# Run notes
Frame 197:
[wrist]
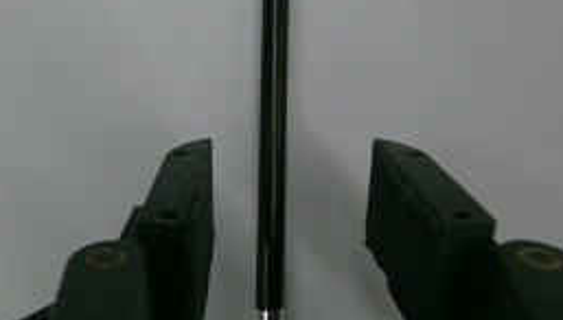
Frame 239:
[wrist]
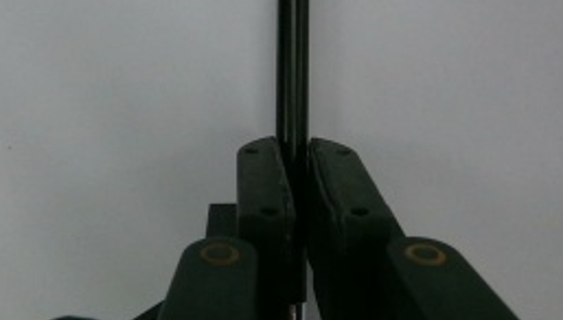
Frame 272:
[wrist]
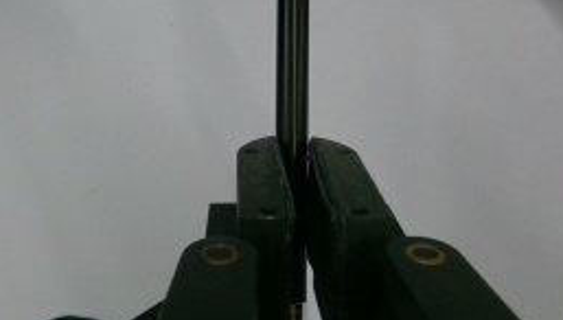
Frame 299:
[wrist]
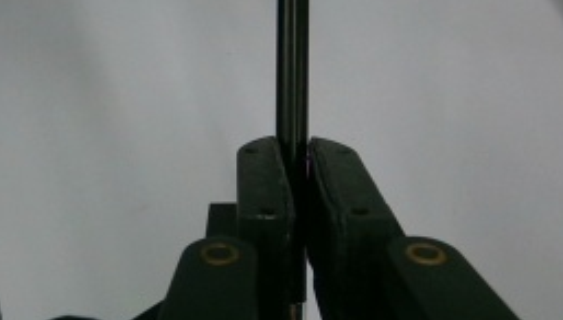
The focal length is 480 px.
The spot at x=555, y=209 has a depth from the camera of 20.2 centimeters.
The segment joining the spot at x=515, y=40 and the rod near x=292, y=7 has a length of 17.1 centimeters.
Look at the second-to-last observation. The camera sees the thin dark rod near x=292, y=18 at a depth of 8.7 centimeters.
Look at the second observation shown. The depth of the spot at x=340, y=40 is 11.6 centimeters.
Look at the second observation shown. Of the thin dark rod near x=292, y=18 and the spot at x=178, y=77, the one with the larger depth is the spot at x=178, y=77.
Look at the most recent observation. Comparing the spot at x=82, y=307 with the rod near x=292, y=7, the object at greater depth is the spot at x=82, y=307.
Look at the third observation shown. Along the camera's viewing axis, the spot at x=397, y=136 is 19.8 centimeters out.
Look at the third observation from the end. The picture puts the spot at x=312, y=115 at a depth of 11.2 centimeters.
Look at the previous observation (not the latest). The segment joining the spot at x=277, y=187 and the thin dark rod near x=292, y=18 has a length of 3.1 centimeters.
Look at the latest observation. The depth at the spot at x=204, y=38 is 22.7 centimeters.
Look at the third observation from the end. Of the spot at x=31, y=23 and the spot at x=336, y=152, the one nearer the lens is the spot at x=336, y=152.
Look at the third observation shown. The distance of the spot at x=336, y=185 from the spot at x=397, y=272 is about 2.0 centimeters.
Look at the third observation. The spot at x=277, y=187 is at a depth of 7.9 centimeters.
